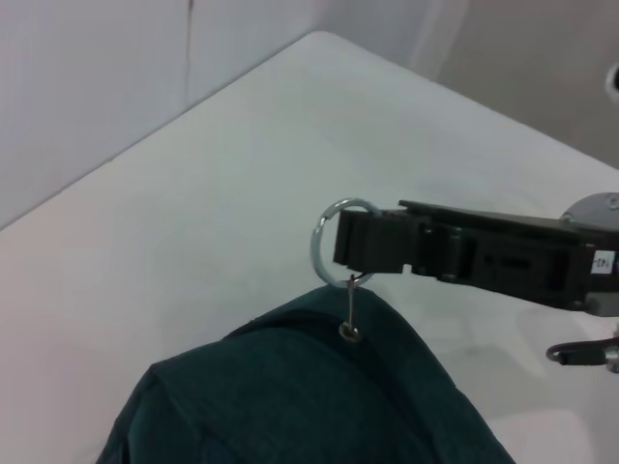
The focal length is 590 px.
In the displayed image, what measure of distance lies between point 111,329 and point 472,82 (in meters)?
0.97

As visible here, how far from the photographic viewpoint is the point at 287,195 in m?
0.50

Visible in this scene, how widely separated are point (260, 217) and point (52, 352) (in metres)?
0.18

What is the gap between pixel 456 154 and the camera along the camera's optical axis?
59.2 cm

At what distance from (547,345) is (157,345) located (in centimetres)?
28.8

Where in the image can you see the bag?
[289,396]

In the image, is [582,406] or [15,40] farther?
[582,406]

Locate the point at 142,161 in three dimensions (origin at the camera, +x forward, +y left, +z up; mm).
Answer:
(490, 133, 60)

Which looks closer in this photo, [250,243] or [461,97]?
[250,243]

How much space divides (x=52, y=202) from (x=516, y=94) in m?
0.90

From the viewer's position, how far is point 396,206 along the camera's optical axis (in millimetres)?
522

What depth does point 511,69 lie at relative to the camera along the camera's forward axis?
1.09m

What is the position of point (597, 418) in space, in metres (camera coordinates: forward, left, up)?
(0.416, -0.205, -0.129)

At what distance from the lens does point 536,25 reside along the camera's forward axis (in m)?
1.08

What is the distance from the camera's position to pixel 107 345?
1.228ft

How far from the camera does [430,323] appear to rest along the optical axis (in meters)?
0.44

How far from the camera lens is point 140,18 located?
428 millimetres
